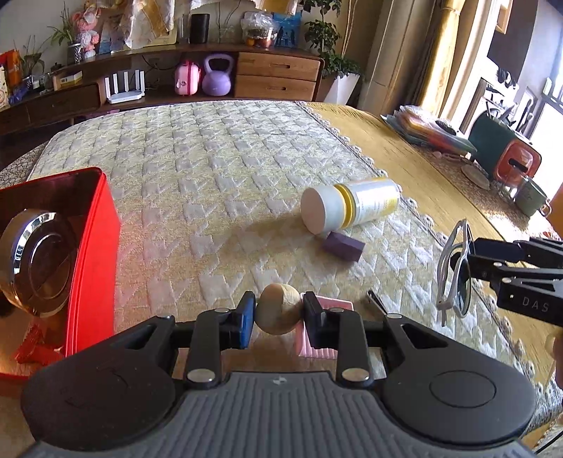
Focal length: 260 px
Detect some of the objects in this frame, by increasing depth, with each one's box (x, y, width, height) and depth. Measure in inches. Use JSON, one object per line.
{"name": "red box", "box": [0, 168, 120, 215], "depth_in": 7.8}
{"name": "white pill bottle", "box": [301, 178, 100, 57], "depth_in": 9.0}
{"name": "purple block", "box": [322, 231, 43, 31], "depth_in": 9.2}
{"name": "white wifi router", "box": [105, 70, 40, 34], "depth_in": 49.3}
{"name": "pink toy suitcase", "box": [175, 61, 26, 34], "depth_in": 49.4}
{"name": "purple kettlebell", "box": [202, 54, 32, 43], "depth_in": 52.2}

